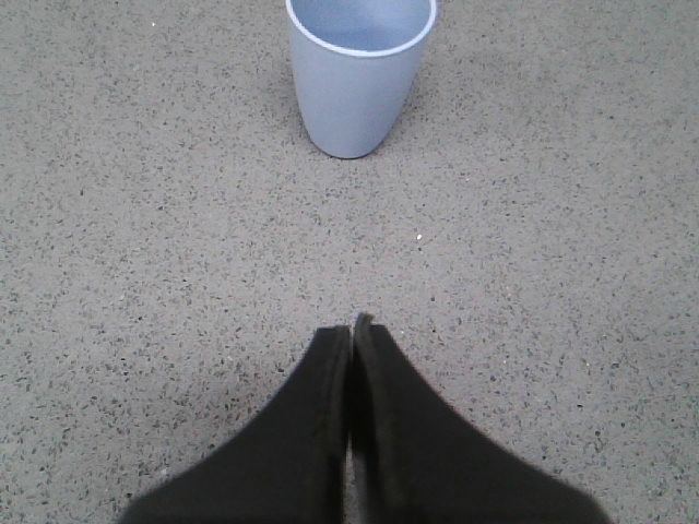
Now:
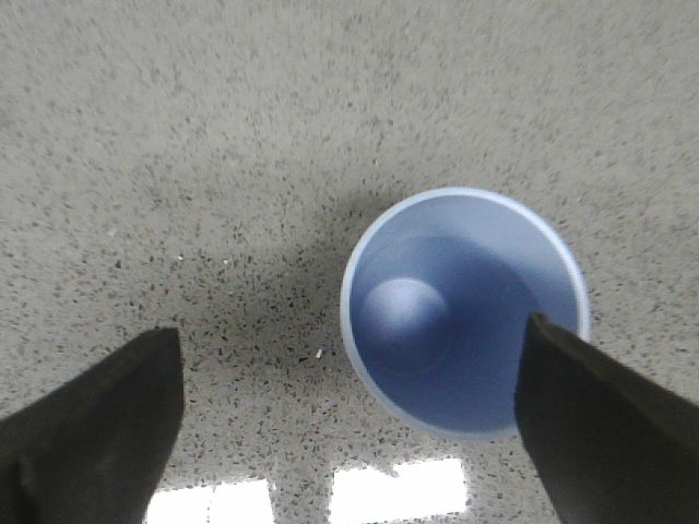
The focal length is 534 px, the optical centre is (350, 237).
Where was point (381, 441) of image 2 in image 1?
[328, 194]
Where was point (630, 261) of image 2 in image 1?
[509, 94]
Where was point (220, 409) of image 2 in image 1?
[208, 172]
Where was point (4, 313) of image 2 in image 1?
[55, 111]
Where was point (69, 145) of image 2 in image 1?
[108, 20]
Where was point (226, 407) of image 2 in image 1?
[213, 171]
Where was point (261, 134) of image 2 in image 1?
[243, 18]
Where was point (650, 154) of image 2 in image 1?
[520, 35]
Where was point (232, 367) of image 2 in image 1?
[218, 147]
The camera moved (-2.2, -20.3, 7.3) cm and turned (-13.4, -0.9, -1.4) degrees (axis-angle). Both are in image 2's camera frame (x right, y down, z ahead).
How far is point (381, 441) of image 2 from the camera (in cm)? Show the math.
Same point in image 1: (328, 194)
Lens distortion: small
Corrected for the turn = (328, 194) rotated by (13.4, 0.9, 1.4) degrees = (338, 63)
Shift in y = 63 - 441 = -378 px
Pixels from centre = 63 - 237 = -174 px
Depth = (focal length · move down - pixels from centre · move ahead) / shift = (534 · (-20.3) - (-174) · 7.3) / (-378) = (-10840.2 - (-1270.2)) / (-378) = -9570 / (-378) = 25.3 cm
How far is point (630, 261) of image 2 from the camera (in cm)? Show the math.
Same point in image 1: (509, 94)
Lens distortion: small
Corrected for the turn = (509, 94) rotated by (13.4, 0.9, 1.4) degrees = (540, -48)
Shift in y = -48 - 261 = -309 px
Pixels from centre = -48 - 237 = -285 px
Depth = (focal length · move down - pixels from centre · move ahead) / shift = (534 · (-20.3) - (-285) · 7.3) / (-309) = (-10840.2 - (-2080.5)) / (-309) = -8759.7 / (-309) = 28.3 cm
